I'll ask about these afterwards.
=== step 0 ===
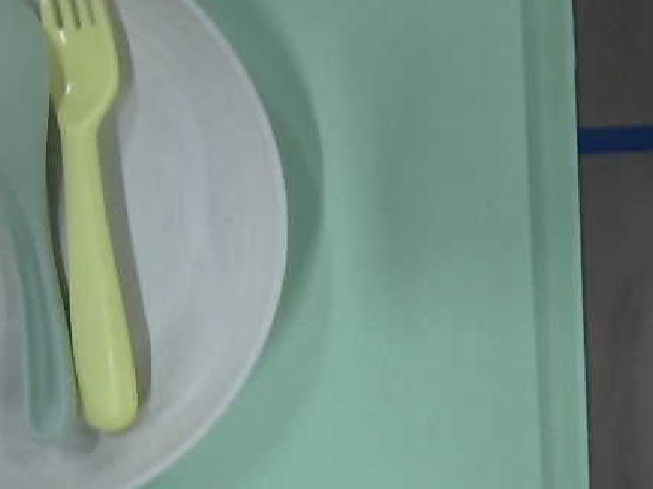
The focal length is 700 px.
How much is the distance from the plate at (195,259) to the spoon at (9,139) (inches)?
2.9 in
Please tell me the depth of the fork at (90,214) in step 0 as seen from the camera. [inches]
9.8 in
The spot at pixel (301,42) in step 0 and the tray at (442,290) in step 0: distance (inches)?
4.1 in
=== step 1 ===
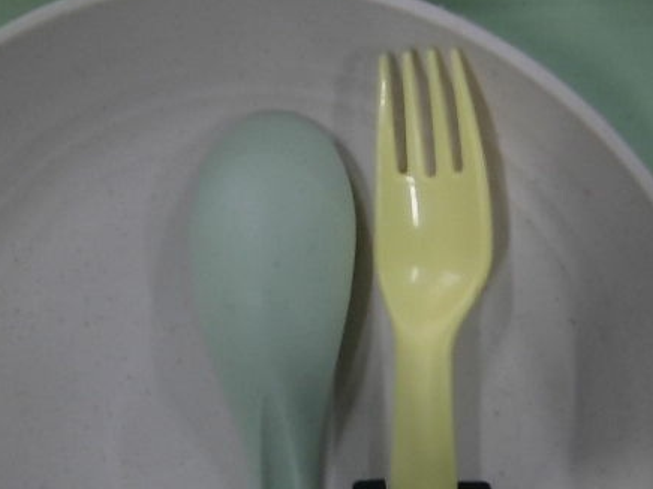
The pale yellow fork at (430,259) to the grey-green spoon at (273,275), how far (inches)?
1.4 in
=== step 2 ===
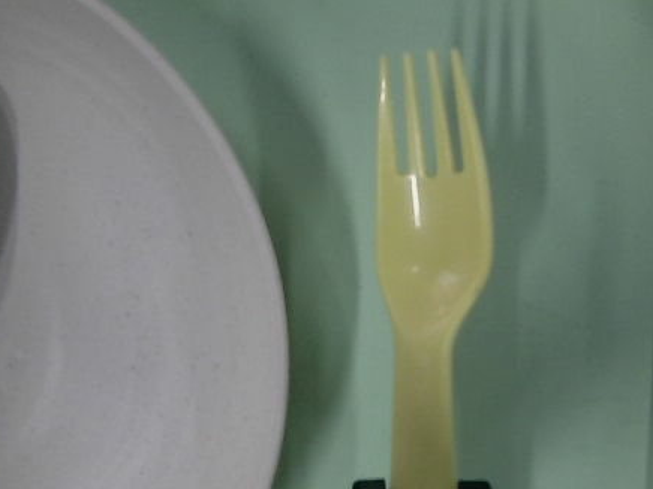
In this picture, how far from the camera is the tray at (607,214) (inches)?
6.9 in
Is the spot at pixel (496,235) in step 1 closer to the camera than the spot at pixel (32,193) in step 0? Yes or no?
yes
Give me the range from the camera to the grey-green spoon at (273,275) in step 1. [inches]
5.9 in
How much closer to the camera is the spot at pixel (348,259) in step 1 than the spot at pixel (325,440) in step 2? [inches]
1.3 in
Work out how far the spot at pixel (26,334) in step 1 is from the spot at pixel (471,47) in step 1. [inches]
4.7 in
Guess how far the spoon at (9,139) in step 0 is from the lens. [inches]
9.6 in
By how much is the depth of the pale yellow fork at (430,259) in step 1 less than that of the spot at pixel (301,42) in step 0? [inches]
4.0 in
